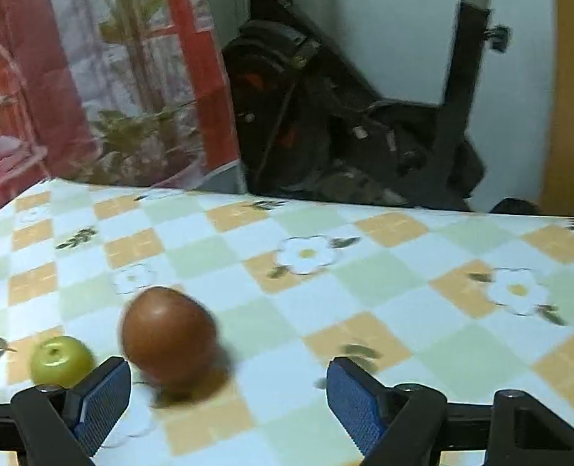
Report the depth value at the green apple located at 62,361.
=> 263 millimeters
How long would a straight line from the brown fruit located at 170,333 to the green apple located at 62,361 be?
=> 77 millimeters
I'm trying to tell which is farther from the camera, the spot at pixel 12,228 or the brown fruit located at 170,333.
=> the spot at pixel 12,228
